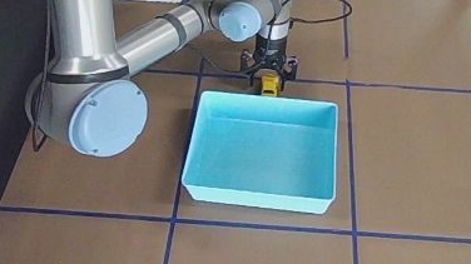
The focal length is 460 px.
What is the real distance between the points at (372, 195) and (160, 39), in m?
0.585
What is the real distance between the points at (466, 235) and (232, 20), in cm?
68.3
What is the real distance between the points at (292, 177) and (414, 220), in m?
0.285
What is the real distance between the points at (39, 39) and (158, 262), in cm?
55.7
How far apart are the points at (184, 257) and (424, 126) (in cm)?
65.4
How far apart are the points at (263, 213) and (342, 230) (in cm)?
17.6
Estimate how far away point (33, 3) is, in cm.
62.0
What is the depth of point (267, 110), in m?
1.141
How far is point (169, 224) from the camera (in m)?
1.020
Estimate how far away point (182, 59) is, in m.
1.286
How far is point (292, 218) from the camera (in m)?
1.026
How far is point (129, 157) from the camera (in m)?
1.110
